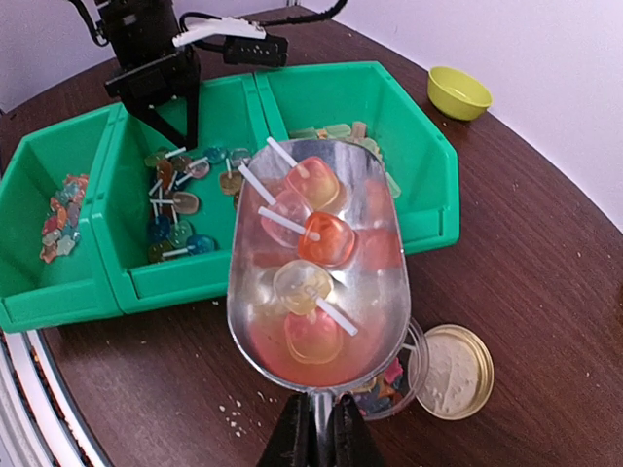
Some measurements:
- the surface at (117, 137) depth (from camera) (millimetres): 214
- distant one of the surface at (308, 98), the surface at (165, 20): surface at (308, 98)
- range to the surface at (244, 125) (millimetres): 297
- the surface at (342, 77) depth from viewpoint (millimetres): 285
